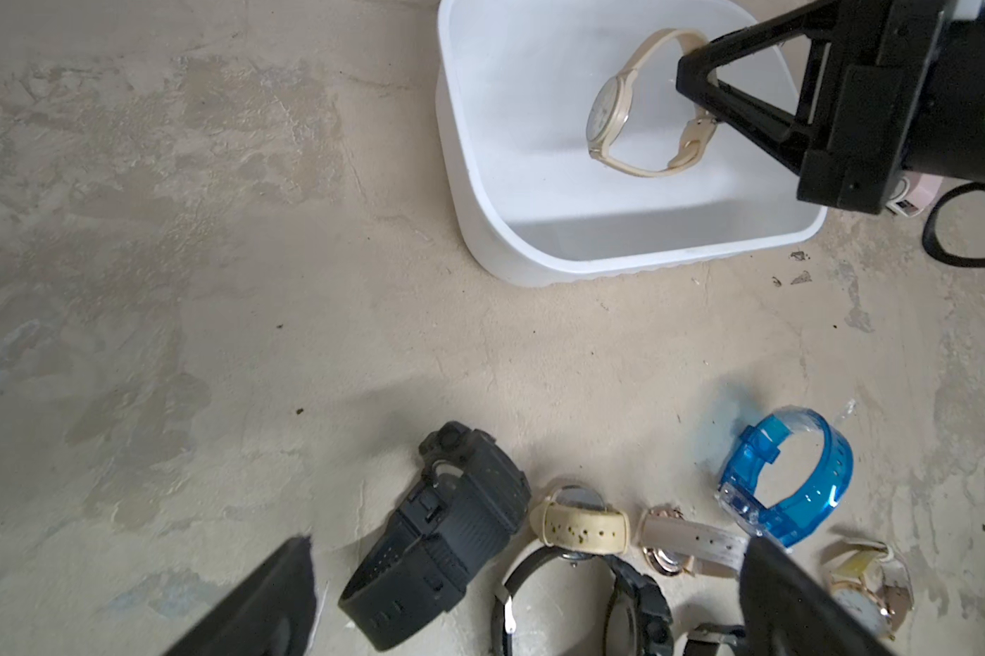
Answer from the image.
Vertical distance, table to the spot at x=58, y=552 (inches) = 0.0
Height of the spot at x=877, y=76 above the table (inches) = 6.5
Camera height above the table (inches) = 9.6
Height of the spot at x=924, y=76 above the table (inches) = 6.7
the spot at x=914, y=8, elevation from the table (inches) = 7.0
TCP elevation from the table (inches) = 5.7
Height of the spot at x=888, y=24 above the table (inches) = 6.8
